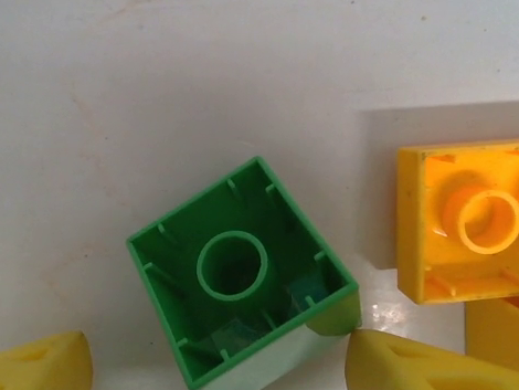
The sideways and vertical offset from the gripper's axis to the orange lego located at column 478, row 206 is 0.054 meters to the right and 0.031 meters up.
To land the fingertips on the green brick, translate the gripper 0.006 meters to the right, 0.021 meters up and 0.007 meters back.
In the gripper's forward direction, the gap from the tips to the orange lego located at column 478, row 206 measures 0.010 meters.
